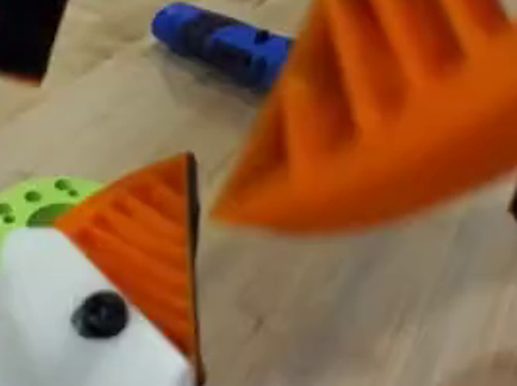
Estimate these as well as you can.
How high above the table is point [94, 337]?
Roughly 191 millimetres
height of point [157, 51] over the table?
Roughly 0 millimetres
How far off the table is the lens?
Roughly 291 millimetres
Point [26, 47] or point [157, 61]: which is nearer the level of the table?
Point [157, 61]
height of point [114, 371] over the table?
Roughly 192 millimetres
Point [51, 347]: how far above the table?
Roughly 191 millimetres
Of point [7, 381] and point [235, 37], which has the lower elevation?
Point [235, 37]
